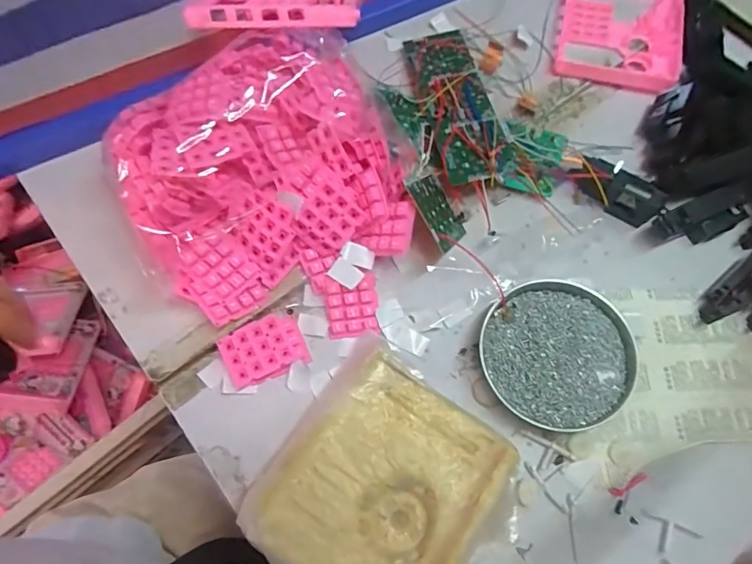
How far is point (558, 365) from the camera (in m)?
0.393
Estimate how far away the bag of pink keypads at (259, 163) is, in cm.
41.1
